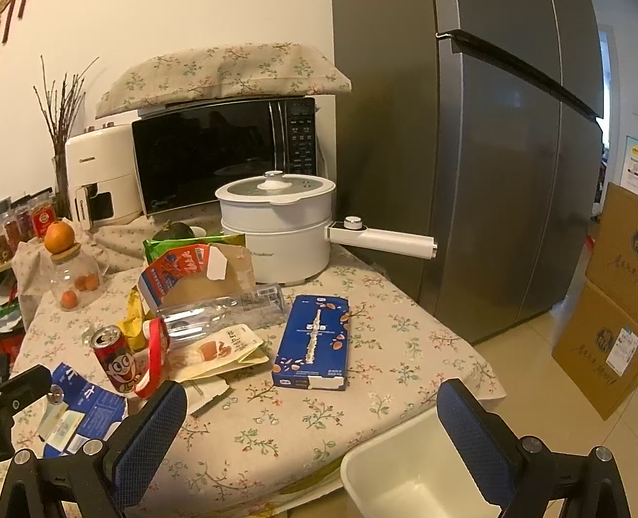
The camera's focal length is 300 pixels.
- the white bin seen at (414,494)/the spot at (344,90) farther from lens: the spot at (344,90)
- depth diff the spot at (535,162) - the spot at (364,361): 18 cm
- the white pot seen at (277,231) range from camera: 51 cm
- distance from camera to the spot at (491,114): 48 cm
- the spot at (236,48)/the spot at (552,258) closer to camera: the spot at (236,48)
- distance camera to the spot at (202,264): 46 cm
